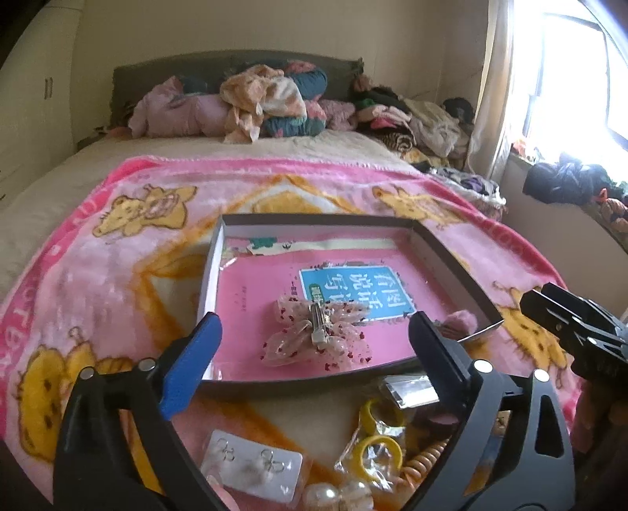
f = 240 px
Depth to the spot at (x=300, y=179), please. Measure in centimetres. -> ~53.1 cm
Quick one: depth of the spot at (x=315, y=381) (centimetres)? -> ~14.6 cm
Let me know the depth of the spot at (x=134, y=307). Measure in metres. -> ~0.198 m
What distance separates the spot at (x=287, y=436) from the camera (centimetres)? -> ~13.6 cm
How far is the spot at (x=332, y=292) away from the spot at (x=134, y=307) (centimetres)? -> ~22.0 cm
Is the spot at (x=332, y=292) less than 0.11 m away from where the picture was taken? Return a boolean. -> false
